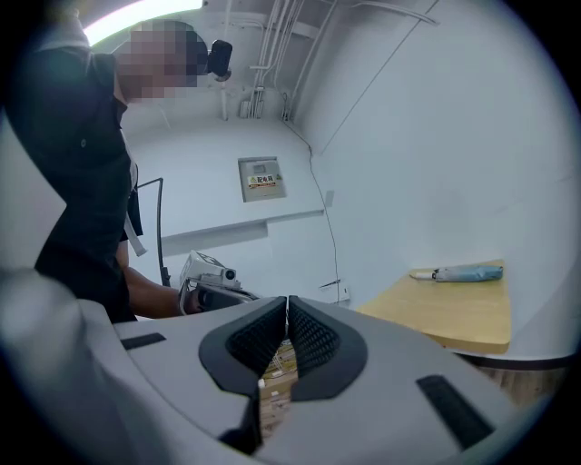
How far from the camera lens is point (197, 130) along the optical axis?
4.540ft

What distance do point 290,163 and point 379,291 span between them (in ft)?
5.598

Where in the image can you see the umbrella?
(460, 272)

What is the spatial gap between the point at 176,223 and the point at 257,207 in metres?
0.822

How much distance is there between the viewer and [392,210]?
894mm

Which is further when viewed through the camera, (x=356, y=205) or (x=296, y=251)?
(x=296, y=251)

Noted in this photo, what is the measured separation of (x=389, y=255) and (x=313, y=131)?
5.557 feet

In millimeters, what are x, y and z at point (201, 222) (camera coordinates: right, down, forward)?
(-855, -86, 1167)

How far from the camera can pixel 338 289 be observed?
1.351 metres

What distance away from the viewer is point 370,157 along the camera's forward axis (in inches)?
37.95

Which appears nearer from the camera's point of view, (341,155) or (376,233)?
(376,233)

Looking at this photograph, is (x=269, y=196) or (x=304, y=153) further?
(x=304, y=153)

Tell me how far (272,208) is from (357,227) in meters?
0.863

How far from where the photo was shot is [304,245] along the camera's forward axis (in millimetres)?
1435

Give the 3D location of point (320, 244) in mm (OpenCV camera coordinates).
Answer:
(330, 151, 1487)

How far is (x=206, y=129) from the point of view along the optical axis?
1419 millimetres

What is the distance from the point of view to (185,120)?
137.5cm

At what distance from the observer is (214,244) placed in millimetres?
1286
